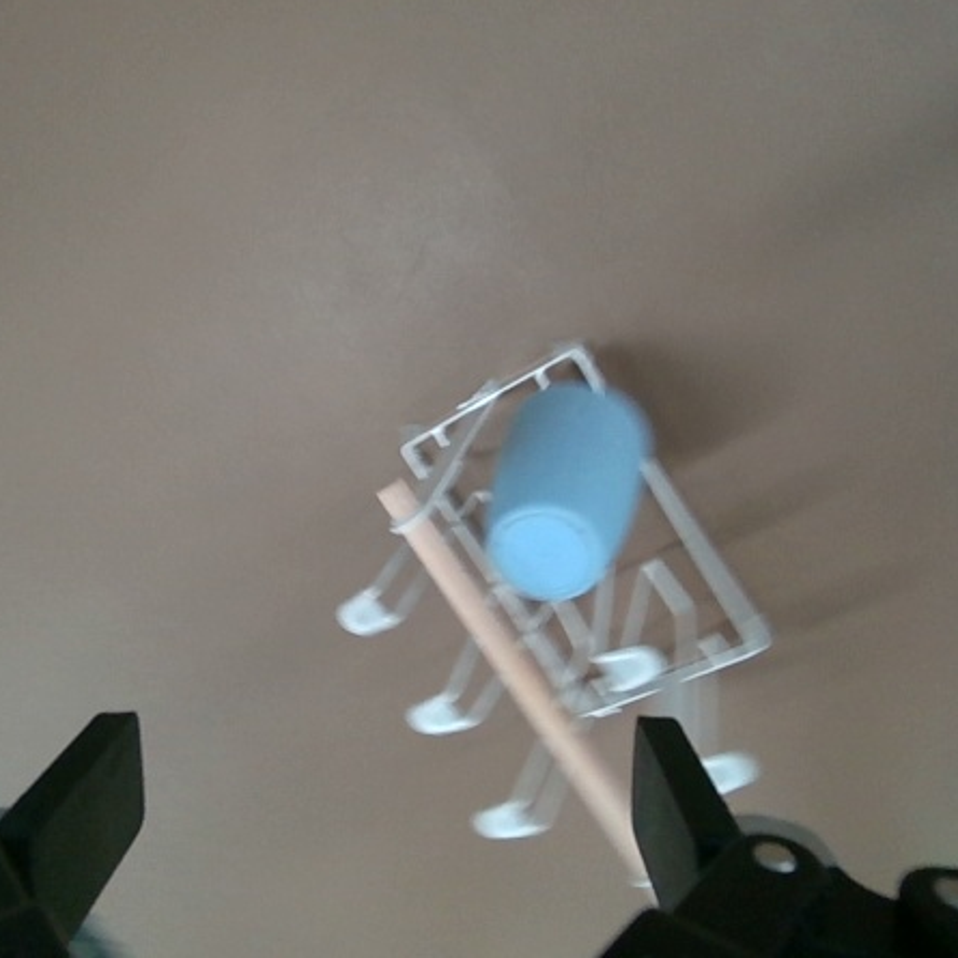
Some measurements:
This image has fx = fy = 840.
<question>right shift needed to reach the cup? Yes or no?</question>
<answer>Yes.</answer>
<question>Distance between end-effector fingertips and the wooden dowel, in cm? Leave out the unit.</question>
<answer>22.4</answer>
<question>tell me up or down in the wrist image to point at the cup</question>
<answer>up</answer>
